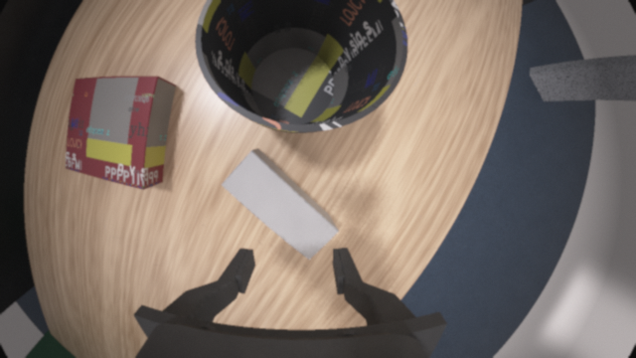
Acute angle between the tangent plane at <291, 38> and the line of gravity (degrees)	7
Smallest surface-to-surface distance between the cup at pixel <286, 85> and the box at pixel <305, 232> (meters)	0.017
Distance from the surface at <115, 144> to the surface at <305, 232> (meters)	0.157
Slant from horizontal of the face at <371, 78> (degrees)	88
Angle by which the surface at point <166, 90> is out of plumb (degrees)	0
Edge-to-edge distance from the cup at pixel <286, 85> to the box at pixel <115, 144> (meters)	0.060
